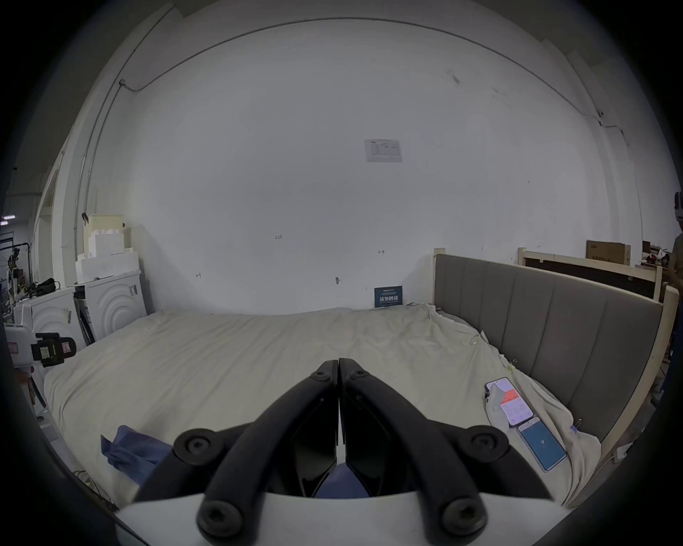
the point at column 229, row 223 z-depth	1159 mm.
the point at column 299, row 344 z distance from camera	779 mm.
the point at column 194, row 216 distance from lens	1145 mm.
